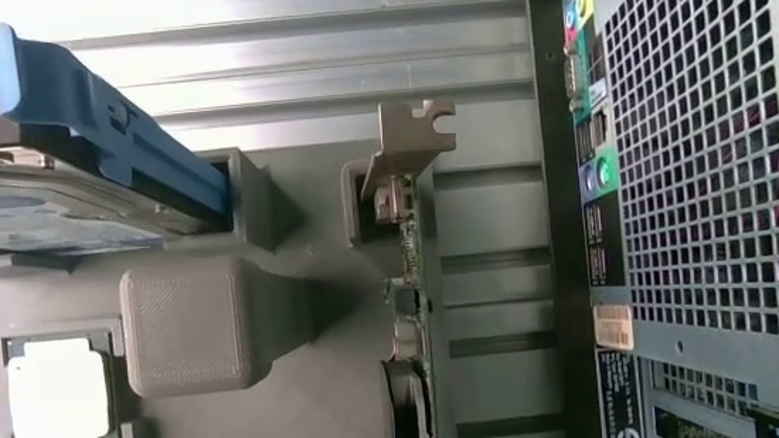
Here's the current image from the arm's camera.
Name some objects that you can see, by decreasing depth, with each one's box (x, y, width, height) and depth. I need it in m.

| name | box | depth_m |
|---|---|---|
| gray plastic block | [0, 318, 125, 45] | 0.244 |
| gray plastic block | [164, 149, 119, 102] | 0.235 |
| gray plastic block | [340, 159, 30, 88] | 0.220 |
| gray plastic block | [120, 257, 193, 140] | 0.119 |

